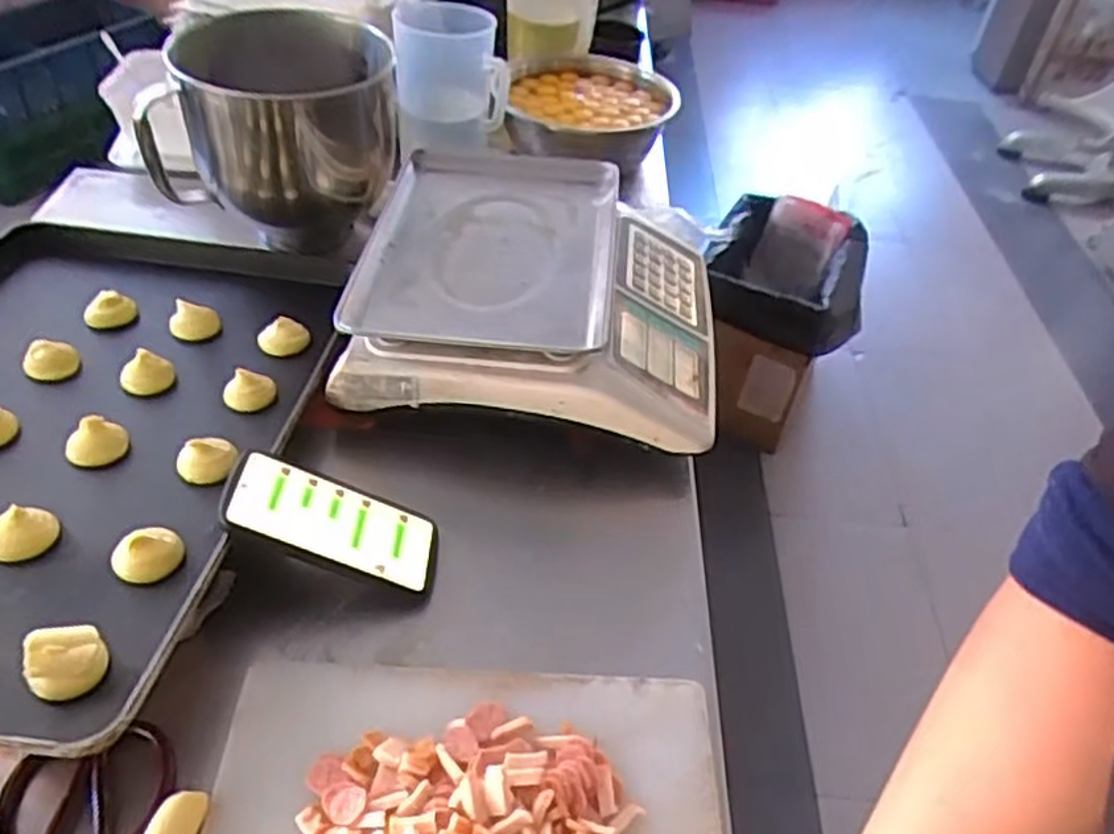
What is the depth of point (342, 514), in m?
0.665
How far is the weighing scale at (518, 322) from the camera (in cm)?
86.8
